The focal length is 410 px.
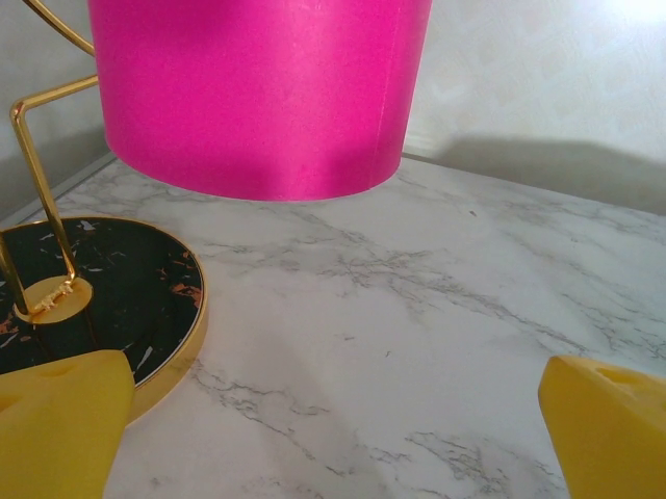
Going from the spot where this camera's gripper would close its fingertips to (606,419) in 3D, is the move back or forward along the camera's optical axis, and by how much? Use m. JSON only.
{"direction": "back", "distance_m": 0.022}

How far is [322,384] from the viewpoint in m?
0.220

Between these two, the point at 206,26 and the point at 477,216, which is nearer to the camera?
the point at 206,26

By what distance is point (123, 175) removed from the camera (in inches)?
13.98

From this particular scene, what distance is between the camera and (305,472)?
0.601 feet

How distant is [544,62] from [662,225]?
21.3 centimetres

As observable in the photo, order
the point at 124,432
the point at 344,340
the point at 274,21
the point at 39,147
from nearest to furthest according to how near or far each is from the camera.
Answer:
the point at 274,21
the point at 124,432
the point at 344,340
the point at 39,147

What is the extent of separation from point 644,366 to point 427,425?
165 millimetres

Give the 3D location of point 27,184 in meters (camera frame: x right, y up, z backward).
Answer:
(-0.259, 0.054, -0.343)

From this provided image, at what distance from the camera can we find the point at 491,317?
27.9 centimetres

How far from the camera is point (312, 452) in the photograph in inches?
7.49

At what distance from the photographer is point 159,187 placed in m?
0.348

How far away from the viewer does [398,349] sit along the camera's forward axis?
24.6cm

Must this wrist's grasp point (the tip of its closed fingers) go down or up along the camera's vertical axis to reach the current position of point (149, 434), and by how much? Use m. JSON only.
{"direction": "down", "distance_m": 0.057}

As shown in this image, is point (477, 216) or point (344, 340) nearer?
point (344, 340)

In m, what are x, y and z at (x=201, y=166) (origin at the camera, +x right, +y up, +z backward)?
(-0.028, 0.017, -0.086)

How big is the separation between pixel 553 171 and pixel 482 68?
146 millimetres

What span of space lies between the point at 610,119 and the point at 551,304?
24.5cm

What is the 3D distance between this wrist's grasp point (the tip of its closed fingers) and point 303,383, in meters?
0.132

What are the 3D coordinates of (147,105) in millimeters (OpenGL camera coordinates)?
(-38, 29, -83)

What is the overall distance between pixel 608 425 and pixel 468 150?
43.2 cm

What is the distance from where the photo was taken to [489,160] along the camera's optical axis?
0.469 m

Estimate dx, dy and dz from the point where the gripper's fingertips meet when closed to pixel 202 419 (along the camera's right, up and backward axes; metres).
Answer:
(-0.063, -0.053, -0.100)

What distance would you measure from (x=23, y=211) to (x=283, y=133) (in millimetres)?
318

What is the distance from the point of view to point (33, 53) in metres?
0.347

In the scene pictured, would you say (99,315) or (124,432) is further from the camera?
(99,315)

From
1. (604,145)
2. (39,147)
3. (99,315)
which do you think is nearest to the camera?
(99,315)
